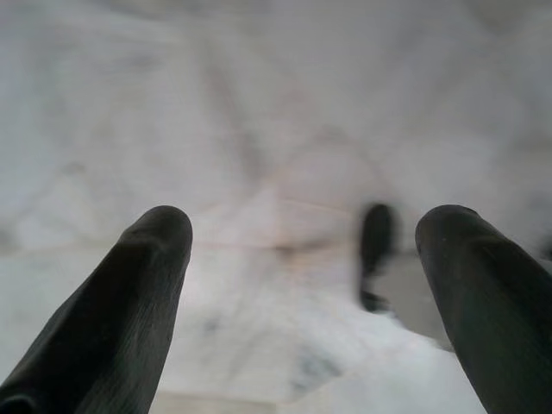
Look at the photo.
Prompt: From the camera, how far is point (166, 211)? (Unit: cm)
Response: About 9.4cm from the camera.

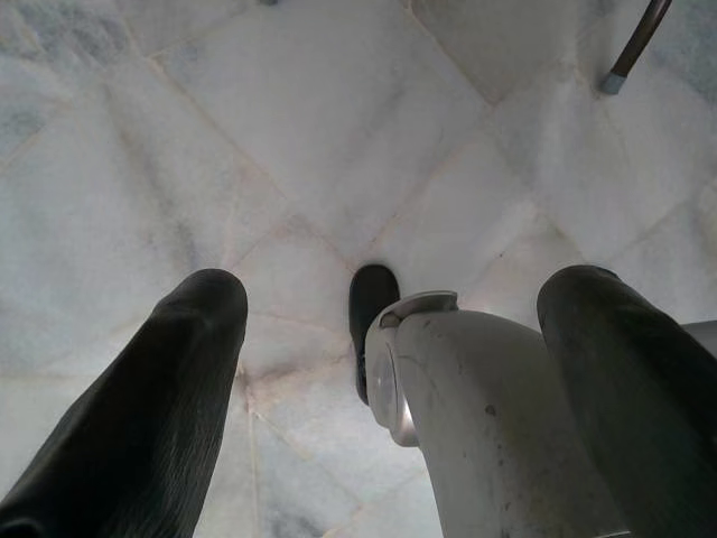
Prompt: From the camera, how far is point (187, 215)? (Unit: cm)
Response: About 58.2cm from the camera.

